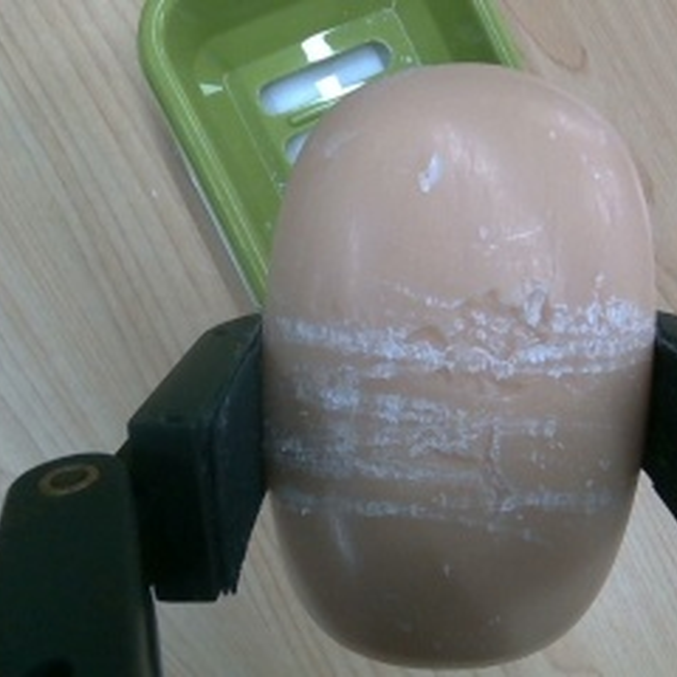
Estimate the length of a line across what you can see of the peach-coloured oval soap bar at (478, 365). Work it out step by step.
Physical size: about 5.0 cm
Edge pixels: (263, 365), (650, 365)
Size in the image = 650 - 263 = 387 px
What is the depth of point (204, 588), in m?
0.07
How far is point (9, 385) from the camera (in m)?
0.18
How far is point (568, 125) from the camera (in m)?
0.07
